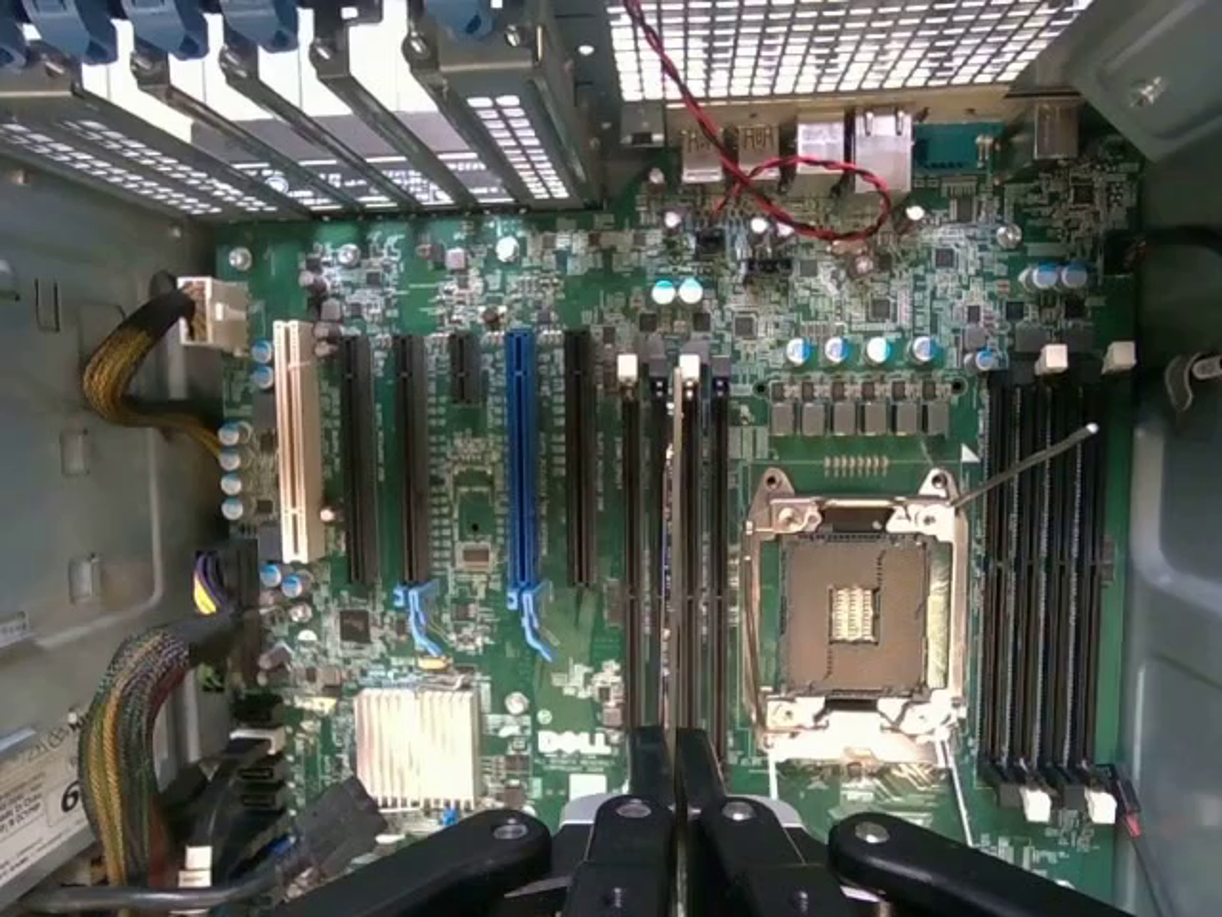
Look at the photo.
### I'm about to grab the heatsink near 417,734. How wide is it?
4.5 cm.

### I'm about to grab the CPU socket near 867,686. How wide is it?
7.7 cm.

